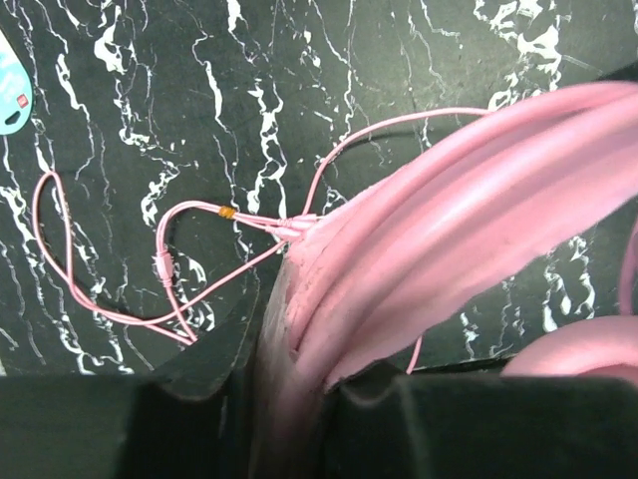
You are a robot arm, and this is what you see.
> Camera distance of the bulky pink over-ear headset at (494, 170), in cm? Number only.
7.4
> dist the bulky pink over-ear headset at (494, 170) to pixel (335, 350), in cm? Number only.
4.1
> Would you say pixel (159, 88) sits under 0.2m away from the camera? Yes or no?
no
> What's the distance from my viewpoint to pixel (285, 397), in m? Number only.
0.080
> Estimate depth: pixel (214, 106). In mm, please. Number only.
380
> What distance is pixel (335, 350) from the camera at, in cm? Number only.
7.8
